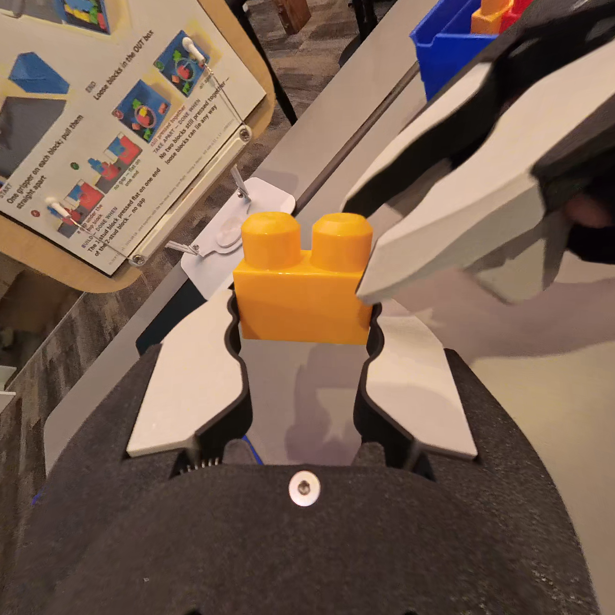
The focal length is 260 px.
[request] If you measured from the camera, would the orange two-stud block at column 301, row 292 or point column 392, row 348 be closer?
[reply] point column 392, row 348
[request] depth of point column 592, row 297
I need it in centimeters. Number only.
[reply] 21.8
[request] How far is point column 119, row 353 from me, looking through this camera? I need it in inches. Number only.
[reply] 19.6
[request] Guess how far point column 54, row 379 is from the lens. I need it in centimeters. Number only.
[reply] 209.1
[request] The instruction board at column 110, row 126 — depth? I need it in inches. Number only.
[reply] 10.3
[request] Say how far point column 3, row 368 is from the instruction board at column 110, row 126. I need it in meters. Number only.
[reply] 3.554
